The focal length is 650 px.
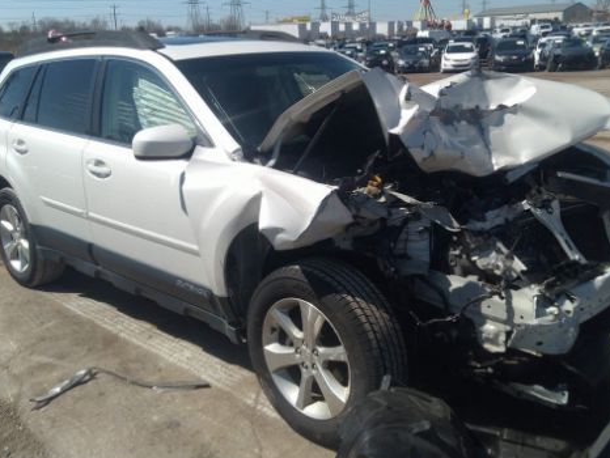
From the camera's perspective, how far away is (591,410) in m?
2.66

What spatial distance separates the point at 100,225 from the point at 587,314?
2.92 meters

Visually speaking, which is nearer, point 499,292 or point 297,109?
point 499,292

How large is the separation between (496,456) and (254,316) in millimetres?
1295

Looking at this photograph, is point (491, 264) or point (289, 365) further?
point (289, 365)

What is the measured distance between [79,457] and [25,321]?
6.38 ft

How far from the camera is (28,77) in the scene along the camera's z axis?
201 inches

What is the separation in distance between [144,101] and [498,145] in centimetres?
209

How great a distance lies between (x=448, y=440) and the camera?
232cm

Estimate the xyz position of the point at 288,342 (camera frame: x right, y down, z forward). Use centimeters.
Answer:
(-8, 56, 324)

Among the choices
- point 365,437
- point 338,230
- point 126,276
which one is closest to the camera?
point 365,437

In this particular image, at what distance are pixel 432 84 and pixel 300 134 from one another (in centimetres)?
83

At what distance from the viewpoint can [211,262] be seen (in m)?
3.38

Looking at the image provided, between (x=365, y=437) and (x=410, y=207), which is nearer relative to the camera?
(x=365, y=437)

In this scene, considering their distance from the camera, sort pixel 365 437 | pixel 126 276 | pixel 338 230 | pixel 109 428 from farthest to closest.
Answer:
pixel 126 276 → pixel 109 428 → pixel 338 230 → pixel 365 437

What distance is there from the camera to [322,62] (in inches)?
176

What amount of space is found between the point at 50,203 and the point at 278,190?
2.41m

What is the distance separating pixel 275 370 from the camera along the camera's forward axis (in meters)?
3.24

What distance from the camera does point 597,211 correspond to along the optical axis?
3.30 metres

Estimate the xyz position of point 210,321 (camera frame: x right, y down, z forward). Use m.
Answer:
(-0.52, 0.50, 3.61)

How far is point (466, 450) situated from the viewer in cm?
236

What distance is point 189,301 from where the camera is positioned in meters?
3.69

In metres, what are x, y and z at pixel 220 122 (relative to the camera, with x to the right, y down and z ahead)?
(-0.45, -0.57, 3.46)
